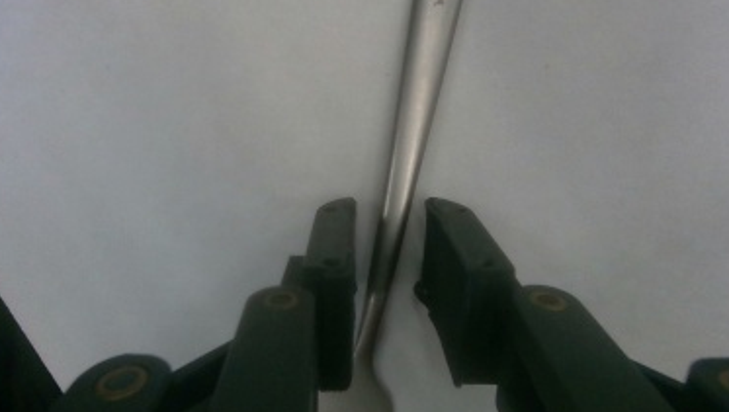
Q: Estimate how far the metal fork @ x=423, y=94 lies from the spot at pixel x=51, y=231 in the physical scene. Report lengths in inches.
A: 4.2 inches
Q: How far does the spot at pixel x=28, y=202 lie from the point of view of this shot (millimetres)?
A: 111 millimetres
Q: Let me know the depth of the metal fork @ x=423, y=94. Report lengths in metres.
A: 0.108 metres
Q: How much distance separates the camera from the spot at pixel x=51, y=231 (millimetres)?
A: 112 millimetres
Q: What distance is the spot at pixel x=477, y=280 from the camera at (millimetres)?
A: 70 millimetres
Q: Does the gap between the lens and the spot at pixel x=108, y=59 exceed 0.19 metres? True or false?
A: False
